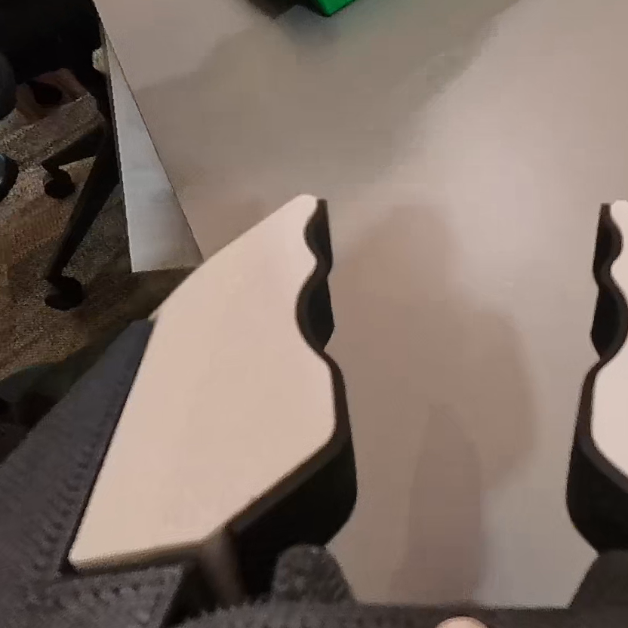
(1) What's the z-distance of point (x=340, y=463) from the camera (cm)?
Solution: 8 centimetres
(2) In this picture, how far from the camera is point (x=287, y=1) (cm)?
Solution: 38 centimetres
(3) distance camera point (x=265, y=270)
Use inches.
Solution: 4 inches
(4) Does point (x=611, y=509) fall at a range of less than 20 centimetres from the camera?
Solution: yes
